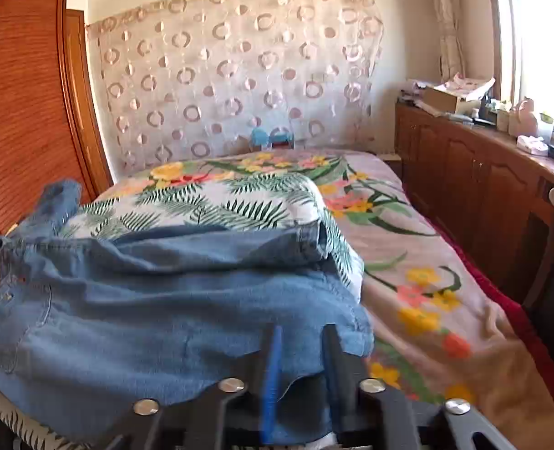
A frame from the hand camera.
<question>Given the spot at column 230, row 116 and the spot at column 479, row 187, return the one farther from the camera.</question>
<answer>the spot at column 230, row 116</answer>
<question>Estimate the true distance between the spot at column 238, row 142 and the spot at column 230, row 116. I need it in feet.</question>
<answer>0.7 feet</answer>
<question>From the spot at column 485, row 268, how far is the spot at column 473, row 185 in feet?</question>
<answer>1.3 feet</answer>
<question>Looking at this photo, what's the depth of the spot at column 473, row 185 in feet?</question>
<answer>3.6 feet</answer>
